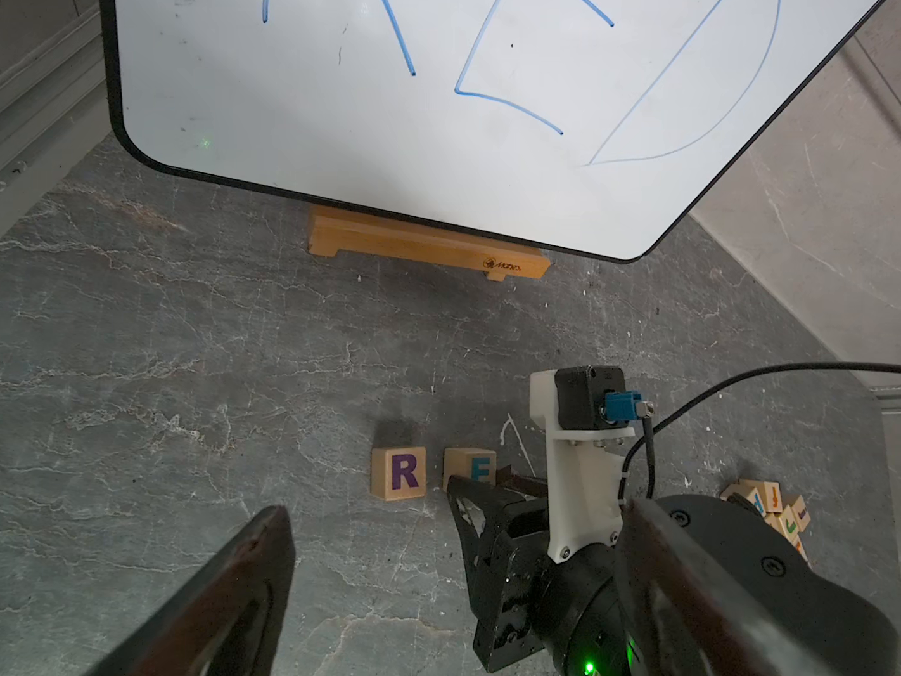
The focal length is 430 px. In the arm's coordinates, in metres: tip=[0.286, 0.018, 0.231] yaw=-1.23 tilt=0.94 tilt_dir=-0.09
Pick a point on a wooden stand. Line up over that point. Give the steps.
Wooden stand: at (342, 229)
Where the gripper would land: (288, 485)
Error right in the image ≈ 0.004 m
Error up in the image ≈ 0.142 m
Image right, in the arm's axes = (cos(yaw), sin(yaw)) = (cos(-1.23), sin(-1.23)) = (0.334, -0.942)
Image up, in the arm's axes = (-sin(yaw), cos(yaw)) = (0.942, 0.334)
Move = error right × image right + error up × image up = 0.004 × (0.334, -0.942) + 0.142 × (0.942, 0.334) = (0.135, 0.044) m
Target = tip + move = (0.286, 0.018) + (0.135, 0.044) = (0.421, 0.062) m
Distance to move = √(0.135² + 0.044²) = 0.142 m
Lined up to begin with (within 0.02 m)? 0.142 ≥ 0.02, so no
